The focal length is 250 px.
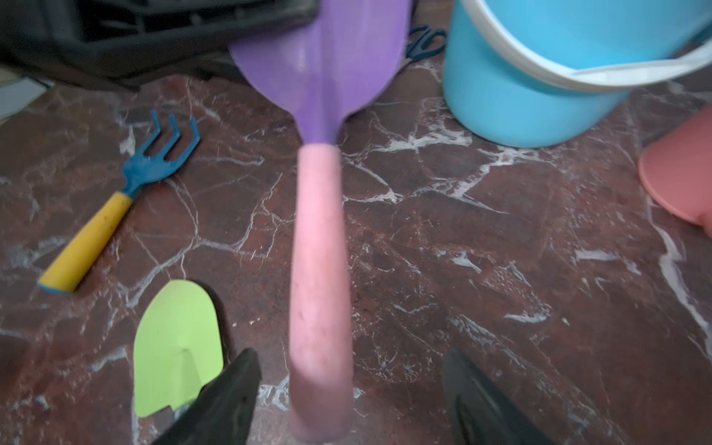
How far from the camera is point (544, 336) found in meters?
0.20

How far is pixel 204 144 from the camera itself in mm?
319

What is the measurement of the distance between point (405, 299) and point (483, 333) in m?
0.07

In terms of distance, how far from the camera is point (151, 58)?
7.9 cm

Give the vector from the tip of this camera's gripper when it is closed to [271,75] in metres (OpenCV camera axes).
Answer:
(-0.033, -0.105, 0.007)

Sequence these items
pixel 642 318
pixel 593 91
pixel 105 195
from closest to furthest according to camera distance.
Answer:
pixel 593 91 < pixel 642 318 < pixel 105 195

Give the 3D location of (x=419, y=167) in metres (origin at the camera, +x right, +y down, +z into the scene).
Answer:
(0.078, -0.054, 0.277)

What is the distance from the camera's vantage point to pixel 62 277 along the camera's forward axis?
237mm

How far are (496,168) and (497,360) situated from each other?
17.5 cm

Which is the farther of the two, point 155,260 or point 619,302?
point 155,260

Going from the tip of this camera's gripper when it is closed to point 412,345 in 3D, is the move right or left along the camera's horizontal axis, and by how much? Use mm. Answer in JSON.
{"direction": "right", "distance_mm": 51}

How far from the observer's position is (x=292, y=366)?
3.45 inches

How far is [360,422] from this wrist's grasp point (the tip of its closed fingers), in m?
0.13

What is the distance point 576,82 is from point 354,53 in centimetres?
17.0

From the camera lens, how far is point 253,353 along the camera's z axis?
0.09 meters

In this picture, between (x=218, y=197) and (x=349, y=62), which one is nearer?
(x=349, y=62)

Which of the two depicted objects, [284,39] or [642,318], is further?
[642,318]

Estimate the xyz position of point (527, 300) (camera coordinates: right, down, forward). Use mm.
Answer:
(151, 65, 212)

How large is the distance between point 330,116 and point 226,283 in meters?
0.20

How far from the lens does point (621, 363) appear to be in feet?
0.62

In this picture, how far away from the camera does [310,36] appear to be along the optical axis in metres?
0.10

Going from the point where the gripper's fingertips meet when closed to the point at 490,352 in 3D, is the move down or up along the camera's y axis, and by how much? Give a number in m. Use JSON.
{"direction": "down", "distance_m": 0.048}

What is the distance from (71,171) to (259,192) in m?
0.26

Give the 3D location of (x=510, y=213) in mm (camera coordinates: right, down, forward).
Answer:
(159, -5, 246)

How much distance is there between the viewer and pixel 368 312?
21.9 cm

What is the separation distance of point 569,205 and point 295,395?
0.954 ft

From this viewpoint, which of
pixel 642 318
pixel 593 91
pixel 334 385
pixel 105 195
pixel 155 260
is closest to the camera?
pixel 334 385
